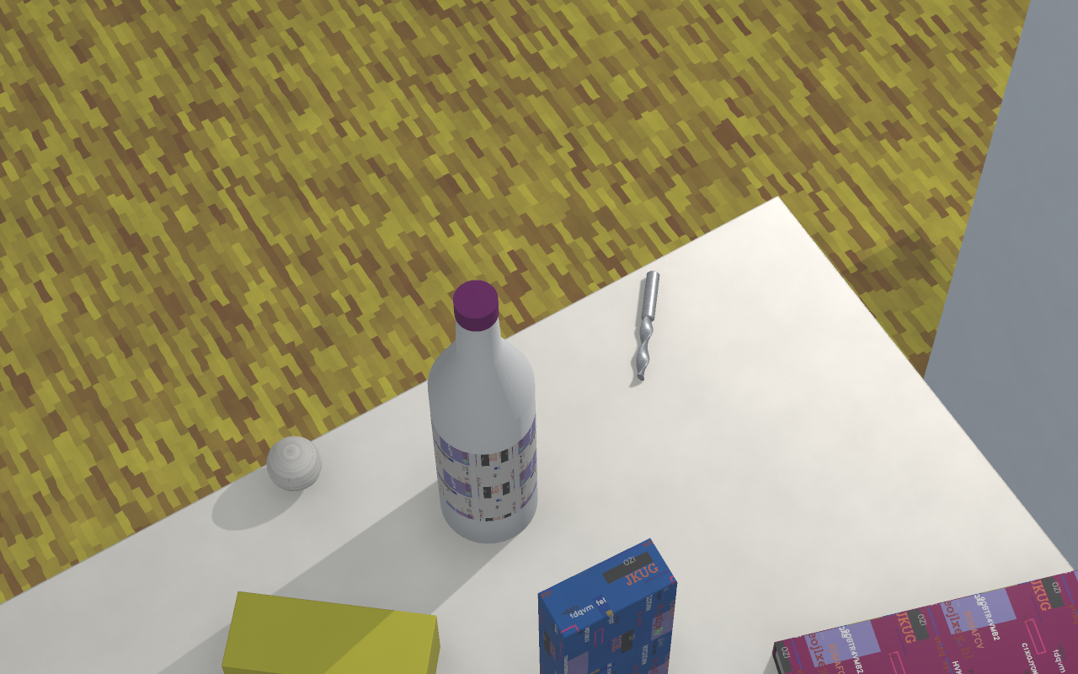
- Is the ball's width under 0.09 m? Answer yes or no.
- yes
